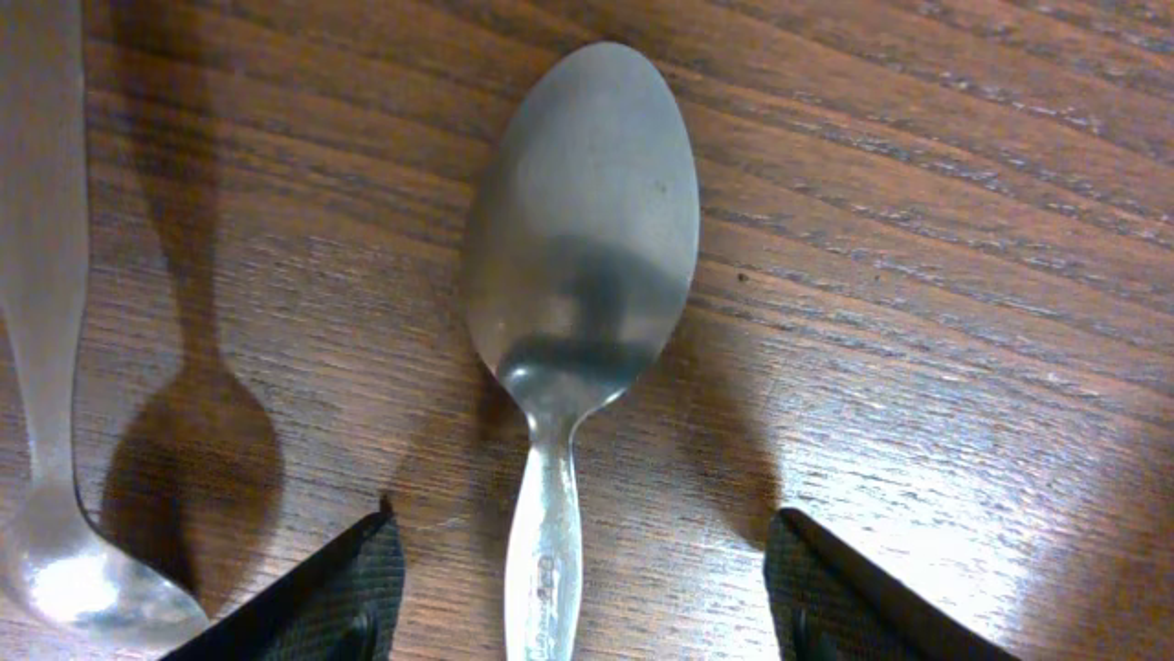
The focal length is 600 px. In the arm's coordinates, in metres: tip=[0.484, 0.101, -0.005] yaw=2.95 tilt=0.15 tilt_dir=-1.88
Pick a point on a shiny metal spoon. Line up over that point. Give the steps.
Shiny metal spoon: pixel (580, 241)
Where the gripper would land: (582, 542)
Error right in the image: about 0.000 m
Error up in the image: about 0.049 m
Image right, in the arm's axes = (cos(yaw), sin(yaw)) = (cos(2.95), sin(2.95)) = (-0.982, 0.190)
Image up, in the arm's axes = (-sin(yaw), cos(yaw)) = (-0.190, -0.982)
Move = error right * image right + error up * image up = 0.000 * (-0.982, 0.190) + 0.049 * (-0.190, -0.982) = (-0.009, -0.048) m
New position = tip + move = (0.484, 0.101) + (-0.009, -0.048) = (0.475, 0.053) m
Length of the move = sqrt((-0.009)^2 + (-0.048)^2) = 0.049 m
Lined up before the move (within 0.02 m)? 0.049 >= 0.02, so no
